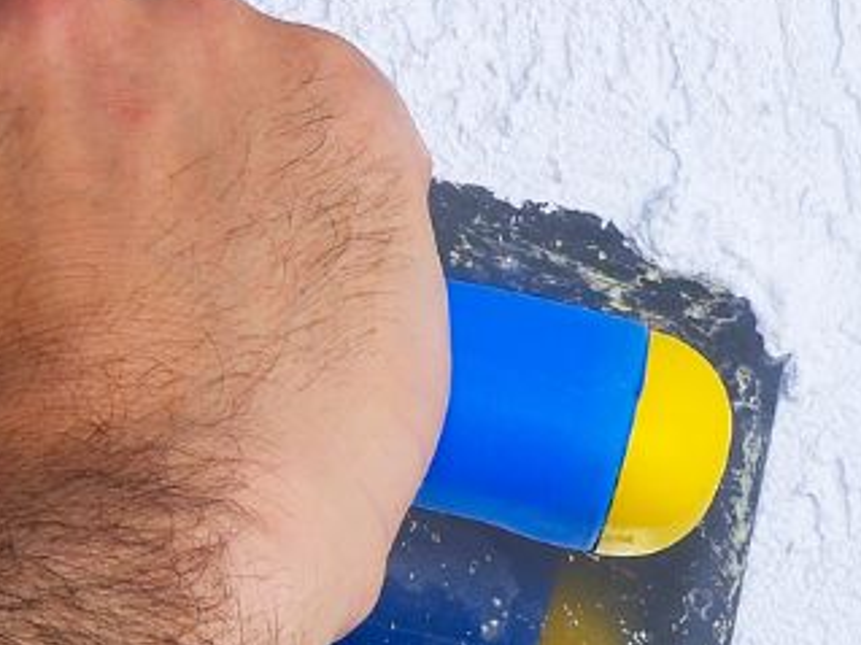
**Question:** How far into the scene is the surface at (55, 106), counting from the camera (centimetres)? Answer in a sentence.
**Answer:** The surface at (55, 106) has a depth from the camera of 46.5 centimetres.

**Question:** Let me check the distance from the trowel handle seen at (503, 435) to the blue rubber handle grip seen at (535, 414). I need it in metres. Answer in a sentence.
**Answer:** The estimated distance from the blue rubber handle grip seen at (535, 414) to the trowel handle seen at (503, 435) is 0.006 metres.

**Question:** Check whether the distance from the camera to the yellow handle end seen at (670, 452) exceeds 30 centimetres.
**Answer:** yes

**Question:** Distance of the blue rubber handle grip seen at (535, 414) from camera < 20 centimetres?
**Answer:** no

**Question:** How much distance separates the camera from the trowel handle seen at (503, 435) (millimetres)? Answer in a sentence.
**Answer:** The trowel handle seen at (503, 435) appears at a camera distance of 484 millimetres.

